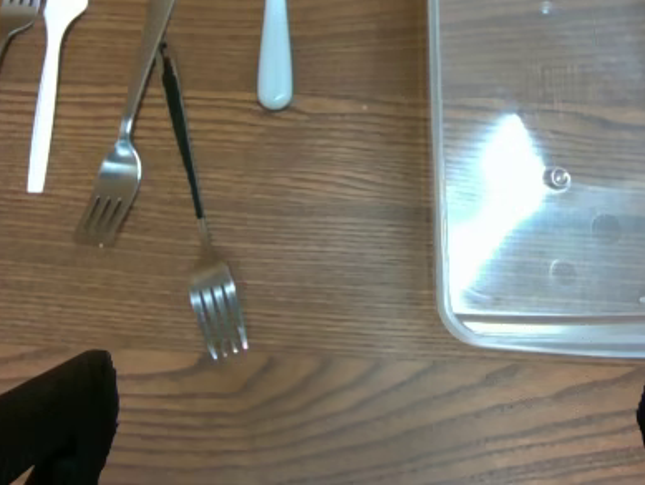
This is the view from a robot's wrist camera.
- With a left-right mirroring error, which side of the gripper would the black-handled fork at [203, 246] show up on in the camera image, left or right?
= right
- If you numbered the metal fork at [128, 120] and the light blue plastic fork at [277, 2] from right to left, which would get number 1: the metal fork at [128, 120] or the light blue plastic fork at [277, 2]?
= the light blue plastic fork
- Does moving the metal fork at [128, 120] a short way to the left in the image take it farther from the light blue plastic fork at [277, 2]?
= yes
